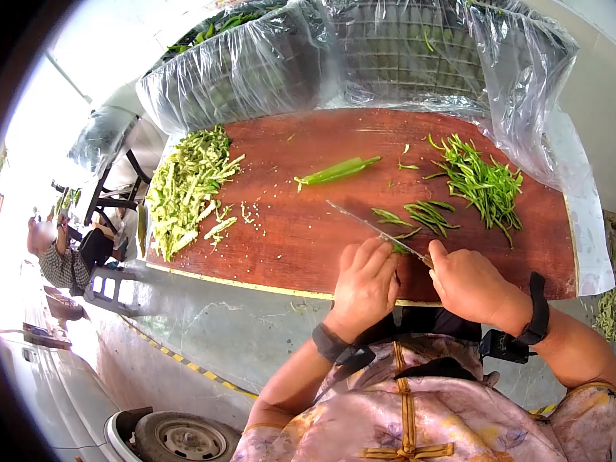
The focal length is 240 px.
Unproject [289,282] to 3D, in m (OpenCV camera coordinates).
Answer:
(-0.032, 0.085, 0.387)

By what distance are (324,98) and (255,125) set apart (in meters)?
0.18

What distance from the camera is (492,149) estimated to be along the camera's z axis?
34.5 centimetres

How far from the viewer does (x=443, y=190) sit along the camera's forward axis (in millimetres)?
356

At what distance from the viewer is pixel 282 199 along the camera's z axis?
1.445 feet

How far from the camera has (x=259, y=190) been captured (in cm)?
46.5

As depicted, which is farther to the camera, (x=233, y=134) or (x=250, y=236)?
(x=233, y=134)

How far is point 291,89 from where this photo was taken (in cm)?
45.4

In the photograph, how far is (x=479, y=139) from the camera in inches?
14.27

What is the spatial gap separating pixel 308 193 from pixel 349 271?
174 millimetres

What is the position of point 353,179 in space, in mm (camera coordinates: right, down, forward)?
(80, -93, 413)

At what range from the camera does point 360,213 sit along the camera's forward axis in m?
0.39

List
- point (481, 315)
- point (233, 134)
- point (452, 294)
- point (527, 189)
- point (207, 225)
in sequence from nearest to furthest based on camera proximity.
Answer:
point (481, 315)
point (452, 294)
point (527, 189)
point (207, 225)
point (233, 134)

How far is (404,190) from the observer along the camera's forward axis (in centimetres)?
37.8

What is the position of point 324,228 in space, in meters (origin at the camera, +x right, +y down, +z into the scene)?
(0.027, -0.005, 0.400)

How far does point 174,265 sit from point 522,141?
74.4 centimetres

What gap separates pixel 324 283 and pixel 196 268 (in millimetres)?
275

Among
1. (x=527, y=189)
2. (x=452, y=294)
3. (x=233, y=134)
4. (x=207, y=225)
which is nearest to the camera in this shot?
(x=452, y=294)

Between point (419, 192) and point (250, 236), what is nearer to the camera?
point (419, 192)

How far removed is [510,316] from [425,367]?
193 millimetres

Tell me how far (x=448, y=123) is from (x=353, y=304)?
406 mm

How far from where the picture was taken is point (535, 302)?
0.15 m

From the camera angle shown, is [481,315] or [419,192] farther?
[419,192]
